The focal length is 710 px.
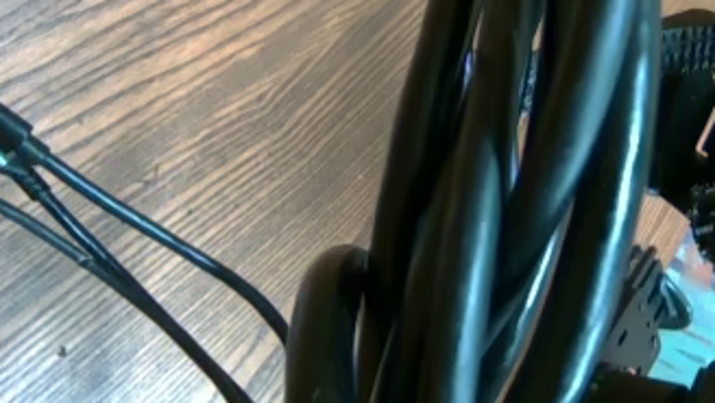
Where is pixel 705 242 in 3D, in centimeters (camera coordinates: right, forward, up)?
(6.9, 13.7, -0.8)

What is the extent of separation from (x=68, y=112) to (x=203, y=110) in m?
0.059

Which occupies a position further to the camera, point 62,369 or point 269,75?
point 269,75

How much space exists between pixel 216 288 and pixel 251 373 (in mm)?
47

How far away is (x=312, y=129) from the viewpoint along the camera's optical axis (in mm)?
363

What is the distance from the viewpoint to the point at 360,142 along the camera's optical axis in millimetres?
385

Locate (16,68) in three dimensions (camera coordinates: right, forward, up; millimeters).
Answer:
(-127, 272, 50)

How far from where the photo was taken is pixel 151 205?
309mm

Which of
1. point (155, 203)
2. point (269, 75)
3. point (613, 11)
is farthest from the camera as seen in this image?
point (269, 75)

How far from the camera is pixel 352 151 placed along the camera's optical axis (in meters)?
0.380

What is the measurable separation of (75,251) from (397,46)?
0.205 metres

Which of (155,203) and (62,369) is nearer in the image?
(62,369)

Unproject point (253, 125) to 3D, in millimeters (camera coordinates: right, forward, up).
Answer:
(-49, 341, 36)

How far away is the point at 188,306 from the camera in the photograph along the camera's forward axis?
322 mm

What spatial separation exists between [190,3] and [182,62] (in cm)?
2.7

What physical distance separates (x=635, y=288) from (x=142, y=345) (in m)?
0.391

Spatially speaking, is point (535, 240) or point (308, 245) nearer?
point (535, 240)

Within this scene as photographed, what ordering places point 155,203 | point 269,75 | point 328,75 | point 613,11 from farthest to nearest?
1. point 328,75
2. point 269,75
3. point 155,203
4. point 613,11

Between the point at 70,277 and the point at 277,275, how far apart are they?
9.9 cm

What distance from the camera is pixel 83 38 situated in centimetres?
28.8

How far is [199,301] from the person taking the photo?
0.325 meters

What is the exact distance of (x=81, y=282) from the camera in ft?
0.954

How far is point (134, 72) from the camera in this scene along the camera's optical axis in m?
0.302
